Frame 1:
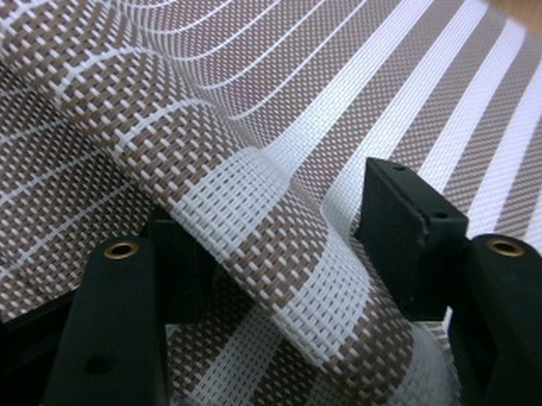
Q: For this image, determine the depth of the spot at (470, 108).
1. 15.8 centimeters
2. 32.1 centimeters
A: 1.
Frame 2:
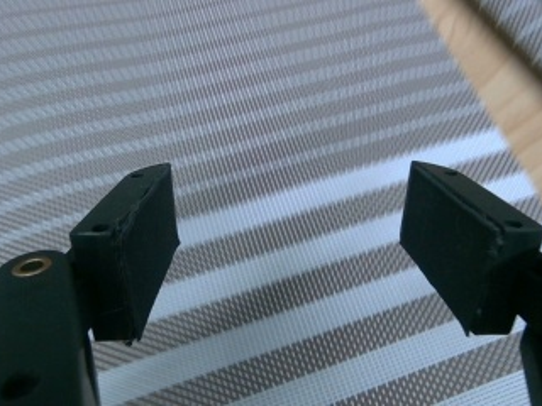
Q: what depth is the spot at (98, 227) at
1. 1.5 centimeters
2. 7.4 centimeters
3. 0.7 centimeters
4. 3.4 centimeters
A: 2.
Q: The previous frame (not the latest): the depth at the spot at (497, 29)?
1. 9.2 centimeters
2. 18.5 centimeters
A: 2.
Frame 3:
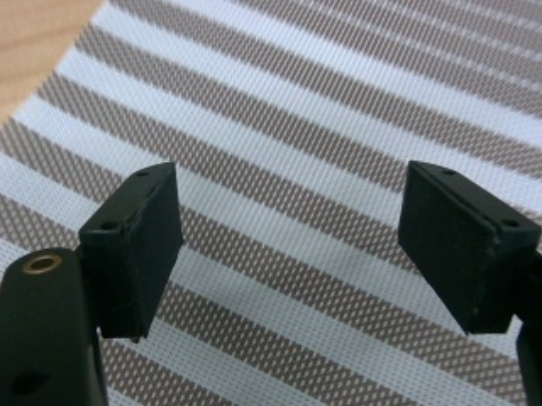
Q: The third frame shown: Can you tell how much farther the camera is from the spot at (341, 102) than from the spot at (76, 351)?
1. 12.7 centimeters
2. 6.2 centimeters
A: 1.
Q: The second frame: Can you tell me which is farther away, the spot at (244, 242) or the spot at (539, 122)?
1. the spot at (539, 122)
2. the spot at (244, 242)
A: 1.
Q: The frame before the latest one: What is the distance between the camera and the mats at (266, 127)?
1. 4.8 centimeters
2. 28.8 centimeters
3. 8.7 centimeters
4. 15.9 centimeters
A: 4.
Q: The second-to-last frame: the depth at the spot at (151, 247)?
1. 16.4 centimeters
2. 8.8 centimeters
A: 2.
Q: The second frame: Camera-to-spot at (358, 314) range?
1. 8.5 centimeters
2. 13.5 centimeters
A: 2.
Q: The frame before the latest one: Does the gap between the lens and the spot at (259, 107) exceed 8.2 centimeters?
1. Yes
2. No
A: 1.
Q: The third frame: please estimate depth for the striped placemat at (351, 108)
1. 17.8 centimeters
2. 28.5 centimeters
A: 1.
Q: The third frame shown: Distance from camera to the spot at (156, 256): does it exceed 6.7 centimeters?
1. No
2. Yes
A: 2.
